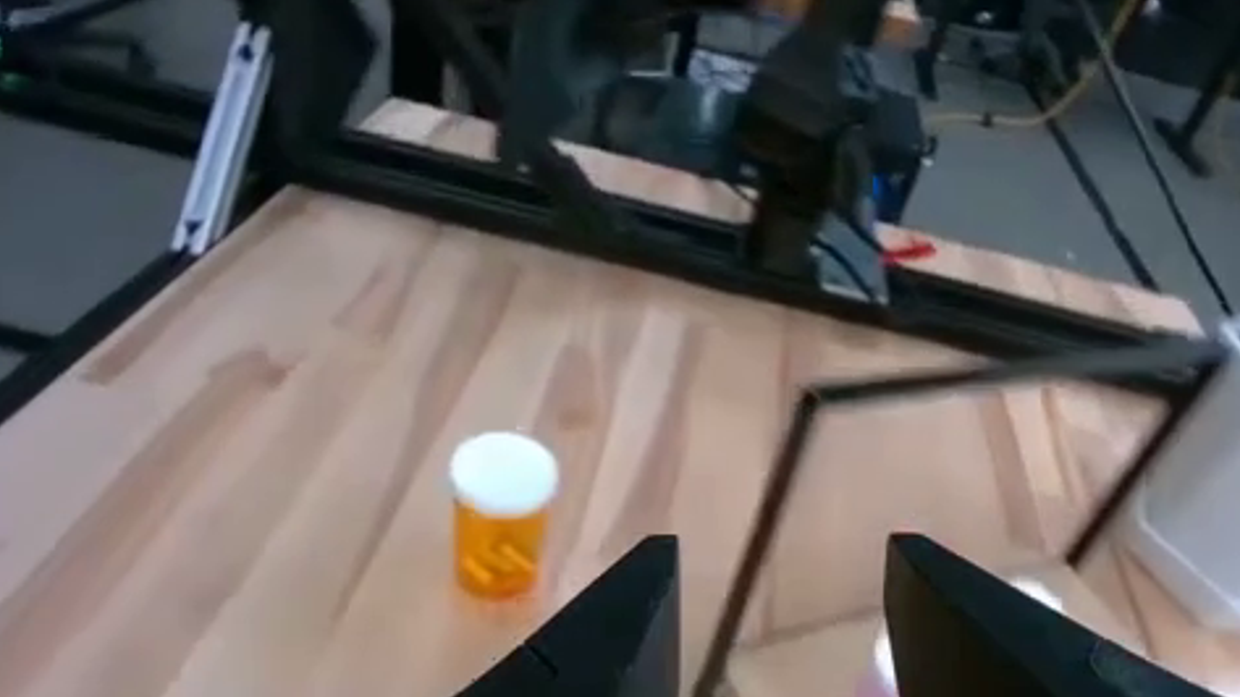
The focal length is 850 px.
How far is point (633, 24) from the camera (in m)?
0.268
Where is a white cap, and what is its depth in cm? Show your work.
Pixel: (502, 470)
Edges: (449, 475), (557, 475)
Span in pixels = 557 - 449 = 108 px
Real span ≈ 4.4 cm
Depth = focal length * real span / span in pixels = 850 * 4.4 / 108 = 34.6 cm
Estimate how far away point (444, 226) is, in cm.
61.6
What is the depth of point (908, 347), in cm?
63.1
